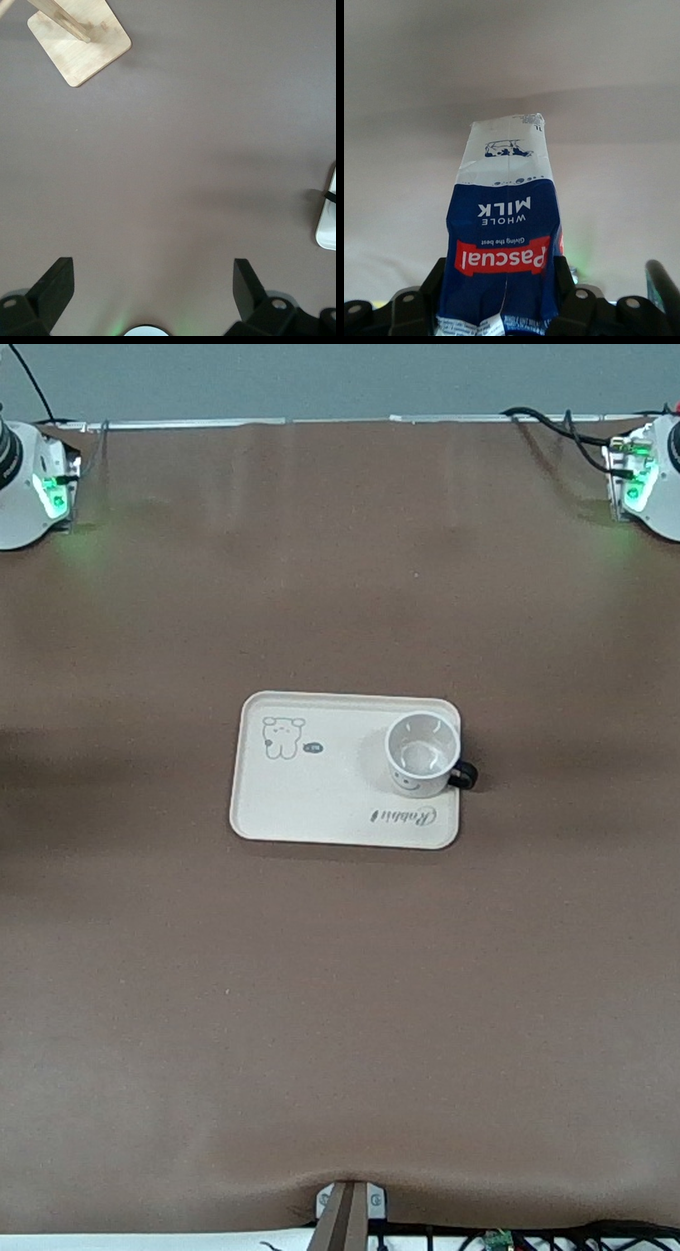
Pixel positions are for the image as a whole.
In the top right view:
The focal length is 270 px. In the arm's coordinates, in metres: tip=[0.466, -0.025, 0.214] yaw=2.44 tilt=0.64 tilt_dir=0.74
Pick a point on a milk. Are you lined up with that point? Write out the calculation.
Milk: at (503, 223)
Going straight down, the gripper lands at: (525, 95)
Gap right in the picture ≈ 0.001 m
Gap up in the picture ≈ 0.031 m, ignoring height (the point only appears below the landing spot because of the viewpoint)
Picture right, in the arm's axes = (cos(yaw), sin(yaw)) = (cos(2.44), sin(2.44)) = (-0.764, 0.645)
Picture up, in the arm's axes = (-sin(yaw), cos(yaw)) = (-0.645, -0.764)
Move = gap right * picture right + gap up * picture up = 0.001 * (-0.764, 0.645) + 0.031 * (-0.645, -0.764) = (-0.021, -0.023) m
Target = tip + move = (0.466, -0.025) + (-0.021, -0.023) = (0.445, -0.048) m
Length of the move = sqrt((-0.021)^2 + (-0.023)^2) = 0.031 m
Lined up (within 0.02 m)? 0.031 >= 0.02, so no
